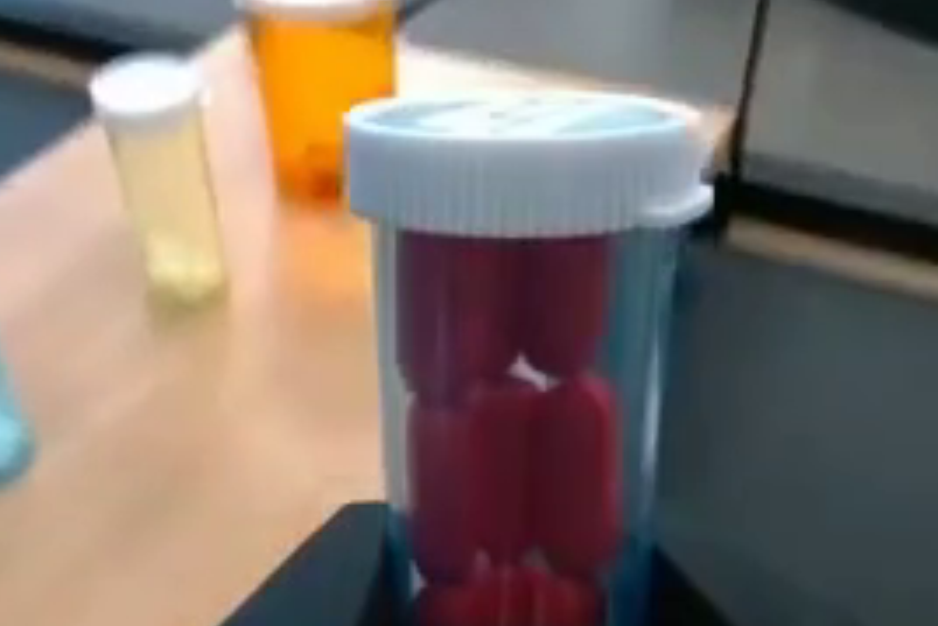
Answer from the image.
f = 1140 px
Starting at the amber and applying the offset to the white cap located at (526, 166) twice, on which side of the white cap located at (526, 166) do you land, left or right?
right
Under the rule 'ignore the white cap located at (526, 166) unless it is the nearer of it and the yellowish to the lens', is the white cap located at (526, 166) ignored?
no
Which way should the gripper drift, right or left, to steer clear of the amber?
right
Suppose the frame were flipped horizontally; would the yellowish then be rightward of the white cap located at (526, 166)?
yes
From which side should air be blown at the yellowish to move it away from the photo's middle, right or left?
right
